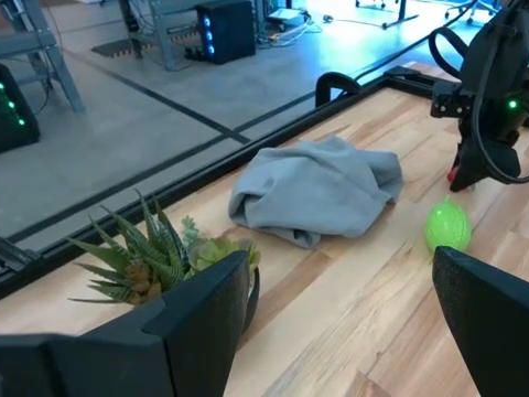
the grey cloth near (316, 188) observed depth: 0.43 m
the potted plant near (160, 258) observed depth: 0.28 m
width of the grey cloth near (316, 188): 0.18 m
